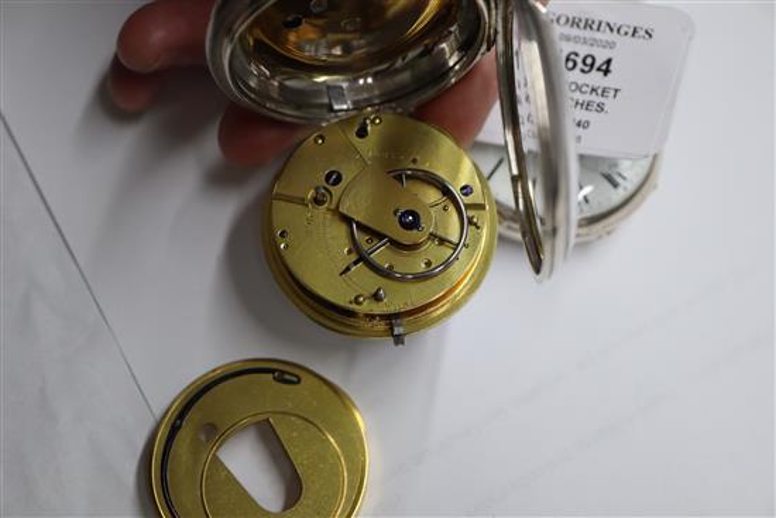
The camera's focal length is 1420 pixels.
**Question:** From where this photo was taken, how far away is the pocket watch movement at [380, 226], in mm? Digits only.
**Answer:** 290

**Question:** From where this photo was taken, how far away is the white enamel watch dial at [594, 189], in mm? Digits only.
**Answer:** 313

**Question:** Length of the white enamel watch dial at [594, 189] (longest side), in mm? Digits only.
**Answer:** 35

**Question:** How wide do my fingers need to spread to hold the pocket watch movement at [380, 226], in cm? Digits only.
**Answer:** 4.7

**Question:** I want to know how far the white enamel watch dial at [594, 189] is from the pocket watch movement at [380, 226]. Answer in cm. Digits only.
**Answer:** 5.4

